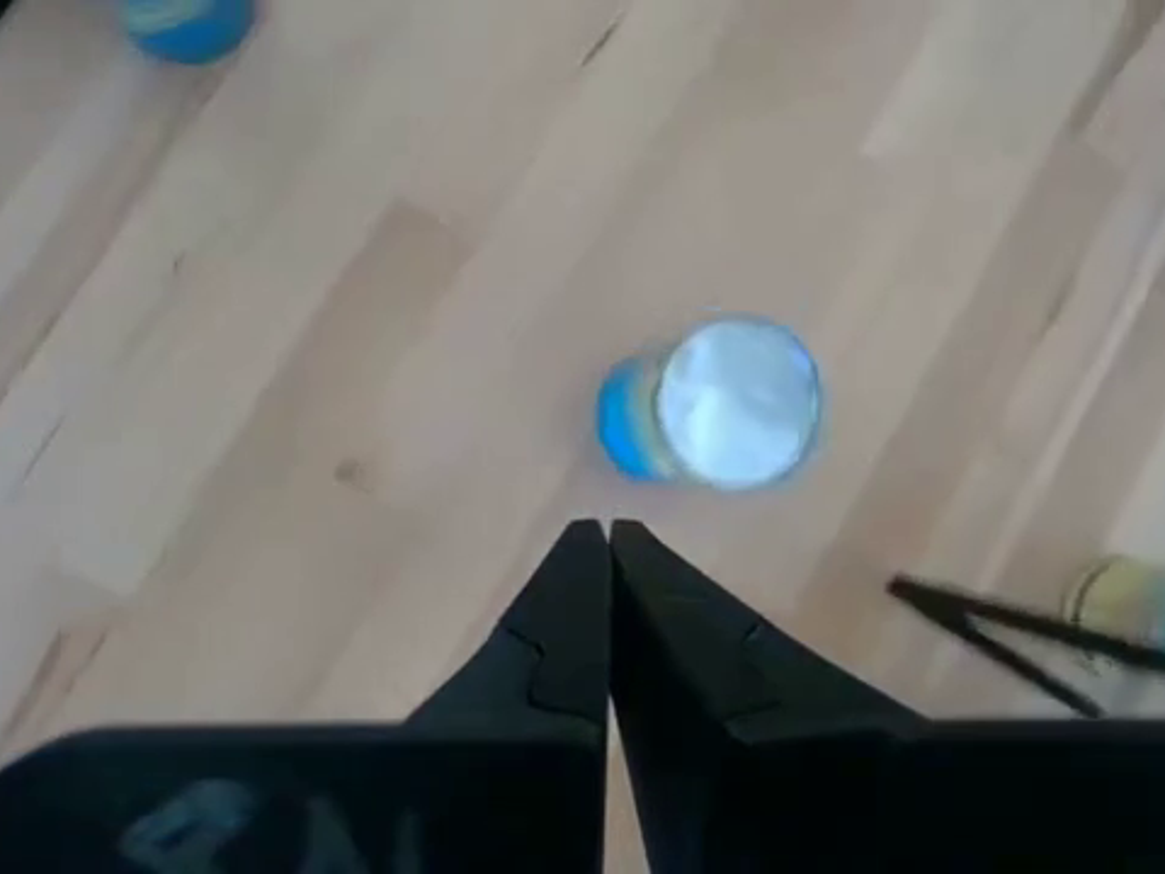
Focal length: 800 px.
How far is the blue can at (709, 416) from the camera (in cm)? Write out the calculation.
Real size ≈ 6.2 cm
Endpoints: (709, 321), (709, 486)
Size in the image = 486 − 321 = 165 px
Distance = focal length × real size ÷ size in the image = 800 × 6.2 ÷ 165 = 30.1 cm
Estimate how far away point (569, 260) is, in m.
0.393
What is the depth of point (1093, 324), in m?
0.440
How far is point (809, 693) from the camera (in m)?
0.062
